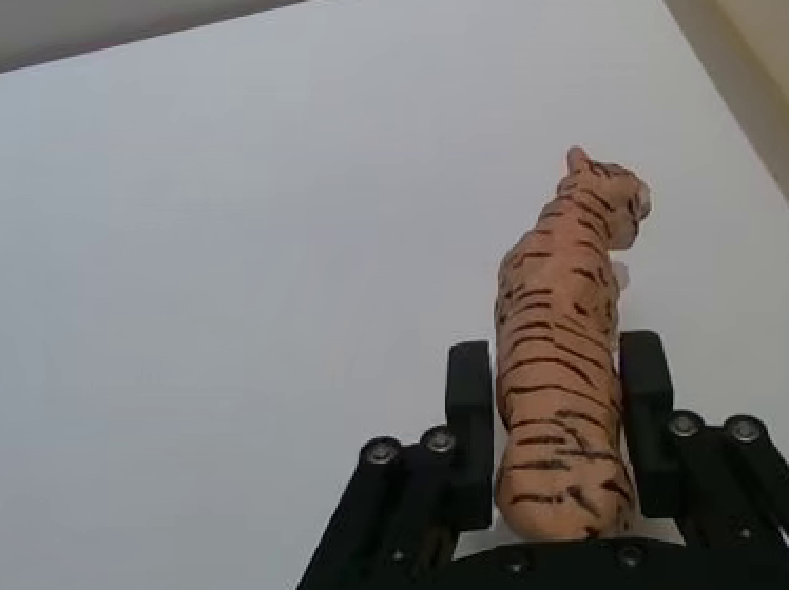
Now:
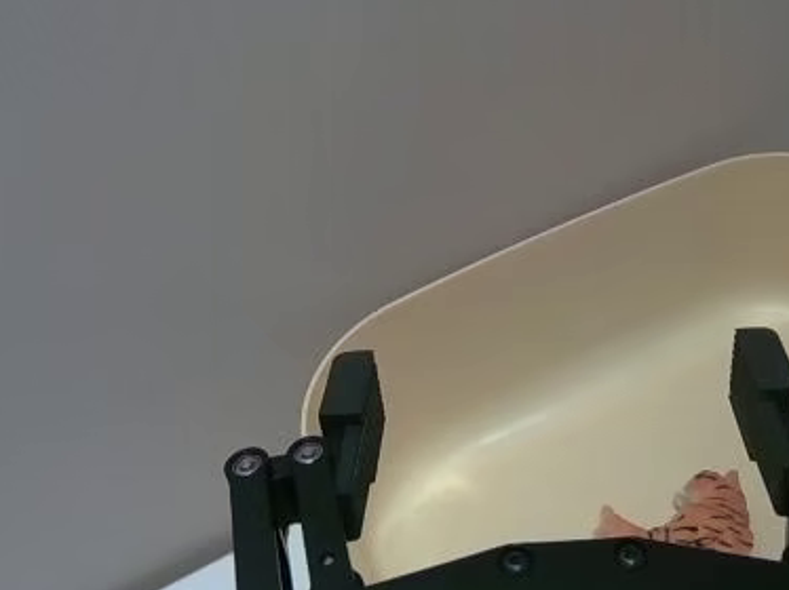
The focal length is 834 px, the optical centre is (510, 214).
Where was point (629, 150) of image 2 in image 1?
out of view
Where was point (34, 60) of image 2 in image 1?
out of view
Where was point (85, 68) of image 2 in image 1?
out of view
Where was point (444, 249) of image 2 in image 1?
out of view
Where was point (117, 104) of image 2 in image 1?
out of view
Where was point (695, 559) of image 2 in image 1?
on the gripper
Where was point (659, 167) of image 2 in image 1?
out of view
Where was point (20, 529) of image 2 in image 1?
out of view
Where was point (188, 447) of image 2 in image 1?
out of view
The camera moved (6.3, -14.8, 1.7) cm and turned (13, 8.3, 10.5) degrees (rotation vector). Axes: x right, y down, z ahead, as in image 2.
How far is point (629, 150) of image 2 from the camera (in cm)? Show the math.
Match in image 1: out of view, so can't triangulate
Estimated depth ~ 31.8 cm
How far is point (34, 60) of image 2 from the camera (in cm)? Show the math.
Match in image 1: out of view, so can't triangulate
Estimated depth ~ 19.1 cm
